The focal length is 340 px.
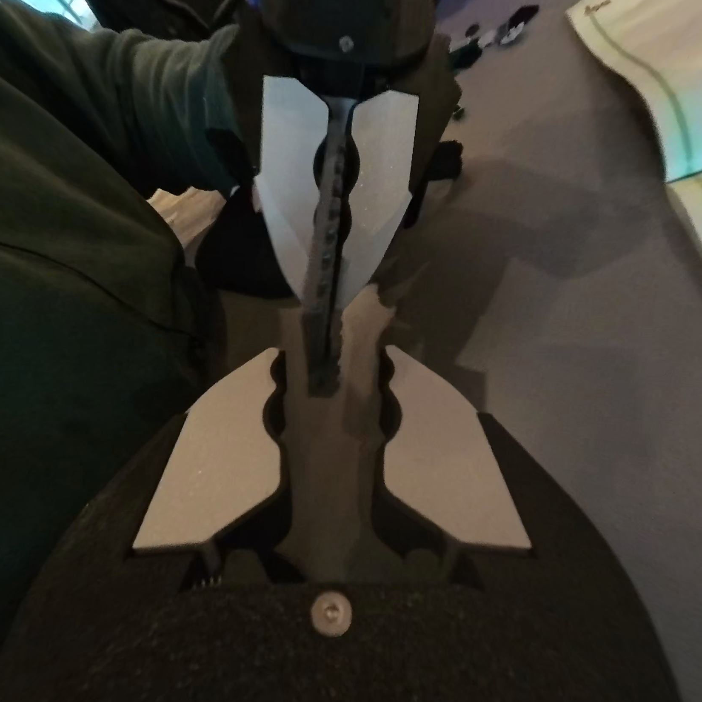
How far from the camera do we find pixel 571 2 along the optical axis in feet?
0.871

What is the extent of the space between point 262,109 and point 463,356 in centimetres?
13.8

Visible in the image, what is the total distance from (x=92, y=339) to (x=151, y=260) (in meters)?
0.095

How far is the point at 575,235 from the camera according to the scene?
0.179m

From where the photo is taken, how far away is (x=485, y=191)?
0.727ft

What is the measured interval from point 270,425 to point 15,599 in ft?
0.654

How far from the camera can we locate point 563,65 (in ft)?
0.789

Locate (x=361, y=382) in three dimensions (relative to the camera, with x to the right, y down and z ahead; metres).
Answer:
(0.005, 0.019, 0.198)

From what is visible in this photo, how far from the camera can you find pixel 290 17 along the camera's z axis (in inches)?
5.63

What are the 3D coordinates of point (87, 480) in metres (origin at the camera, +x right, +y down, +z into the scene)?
(-0.155, 0.076, 0.186)

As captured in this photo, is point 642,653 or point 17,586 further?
point 17,586

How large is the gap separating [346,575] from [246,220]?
0.997ft

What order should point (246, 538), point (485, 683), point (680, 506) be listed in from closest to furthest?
1. point (485, 683)
2. point (246, 538)
3. point (680, 506)

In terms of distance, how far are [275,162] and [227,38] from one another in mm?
199

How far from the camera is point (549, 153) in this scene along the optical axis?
212 mm

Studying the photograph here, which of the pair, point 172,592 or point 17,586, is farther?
point 17,586

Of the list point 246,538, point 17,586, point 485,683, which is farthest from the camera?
point 17,586

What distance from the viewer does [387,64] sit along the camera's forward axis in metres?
0.147

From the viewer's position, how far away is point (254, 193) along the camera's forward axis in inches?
13.20

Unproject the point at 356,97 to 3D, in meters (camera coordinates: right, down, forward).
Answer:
(0.001, -0.111, 0.161)

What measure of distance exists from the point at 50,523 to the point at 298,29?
262mm

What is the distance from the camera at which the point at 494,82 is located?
10.54 inches

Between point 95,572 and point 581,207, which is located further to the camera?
point 581,207
